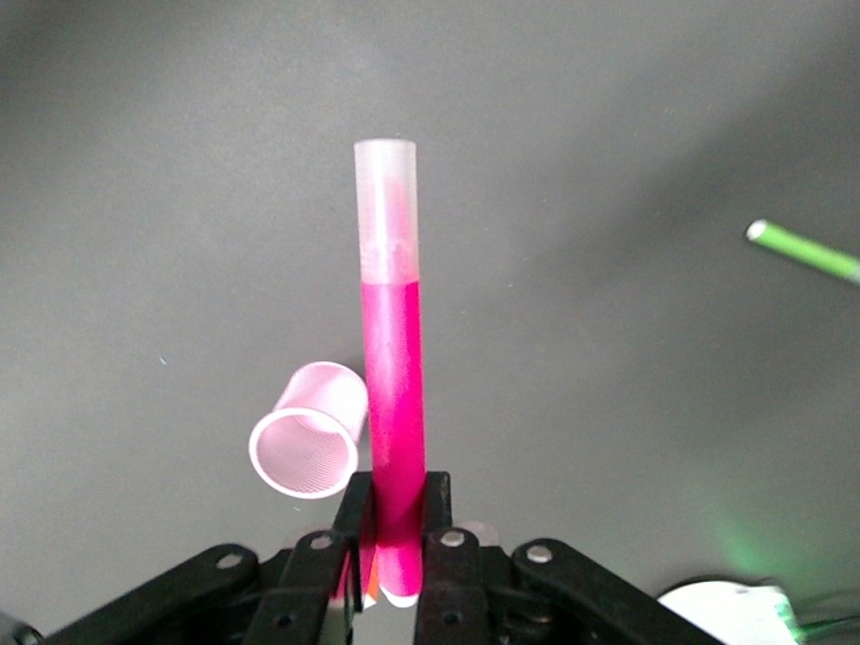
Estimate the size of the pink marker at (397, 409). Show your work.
Physical size ≈ 13.0 cm
Edges: (384, 139), (407, 605)
Apparent size = √((407 − 384)² + (605 − 139)²) = 467 px
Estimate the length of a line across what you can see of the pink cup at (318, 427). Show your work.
Physical size ≈ 12.6 cm
Edges: (277, 490), (355, 374)
Apparent size = √((355 − 277)² + (490 − 374)²) = 140 px
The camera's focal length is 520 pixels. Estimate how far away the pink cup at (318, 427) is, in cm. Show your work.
Depth = focal length × physical size / apparent size = 520 × 12.6 / 140 = 46.8 cm
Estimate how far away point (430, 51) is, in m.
0.407
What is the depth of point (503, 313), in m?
0.487
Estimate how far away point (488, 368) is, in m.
0.509
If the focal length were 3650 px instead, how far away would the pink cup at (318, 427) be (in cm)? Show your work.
Depth = focal length × physical size / apparent size = 3650 × 12.6 / 140 = 328.5 cm
